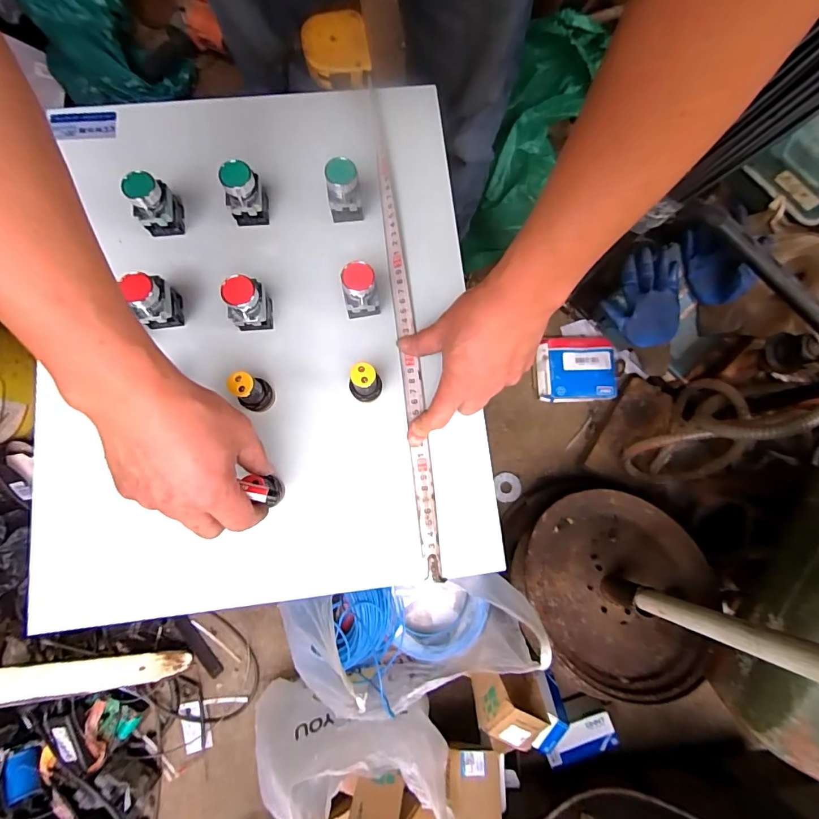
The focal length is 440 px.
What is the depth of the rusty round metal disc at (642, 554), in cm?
73.6
